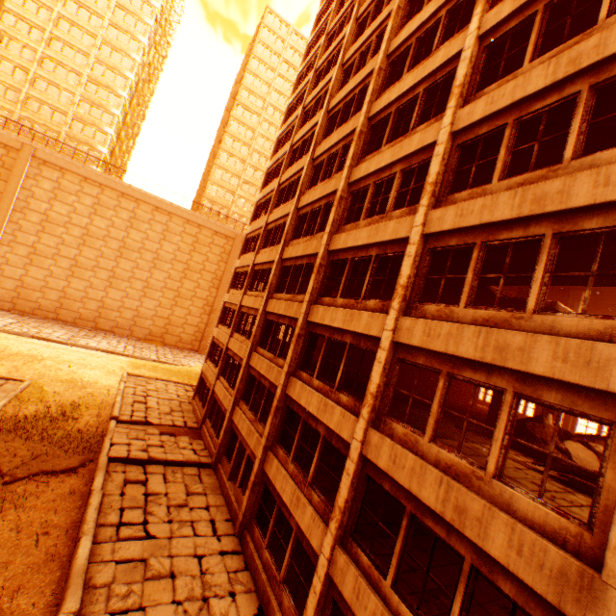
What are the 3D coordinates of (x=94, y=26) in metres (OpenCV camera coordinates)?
(-30.30, -40.02, 43.78)

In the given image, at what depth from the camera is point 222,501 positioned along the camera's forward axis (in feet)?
44.9

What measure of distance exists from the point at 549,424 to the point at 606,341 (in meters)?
8.86

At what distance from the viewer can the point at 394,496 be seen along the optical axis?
22.7 feet

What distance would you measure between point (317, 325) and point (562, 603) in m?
9.02

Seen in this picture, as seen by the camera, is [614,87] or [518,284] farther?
[518,284]

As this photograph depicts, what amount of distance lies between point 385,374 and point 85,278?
4197 cm

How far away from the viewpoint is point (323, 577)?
7.68 m

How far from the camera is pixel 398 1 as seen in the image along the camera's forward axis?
44.5 ft

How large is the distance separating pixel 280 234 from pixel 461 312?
14102mm

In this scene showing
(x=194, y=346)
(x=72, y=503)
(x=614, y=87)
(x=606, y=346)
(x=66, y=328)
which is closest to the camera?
(x=606, y=346)

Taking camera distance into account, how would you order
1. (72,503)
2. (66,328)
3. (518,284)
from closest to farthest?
1. (518,284)
2. (72,503)
3. (66,328)

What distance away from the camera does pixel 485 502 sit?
17.2 ft

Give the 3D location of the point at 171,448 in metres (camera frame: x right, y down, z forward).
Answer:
(-7.41, 7.62, 16.75)

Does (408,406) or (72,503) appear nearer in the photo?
(408,406)

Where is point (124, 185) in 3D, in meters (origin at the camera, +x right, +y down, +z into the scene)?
(-23.07, -15.44, 38.75)

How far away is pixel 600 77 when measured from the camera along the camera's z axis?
5789 millimetres

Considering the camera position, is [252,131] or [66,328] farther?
[252,131]

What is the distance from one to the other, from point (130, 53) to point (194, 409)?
176ft

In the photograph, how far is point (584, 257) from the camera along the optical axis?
754 centimetres

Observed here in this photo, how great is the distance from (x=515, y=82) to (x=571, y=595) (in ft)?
31.9

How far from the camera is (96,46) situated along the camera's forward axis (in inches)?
1721

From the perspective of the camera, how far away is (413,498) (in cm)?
650
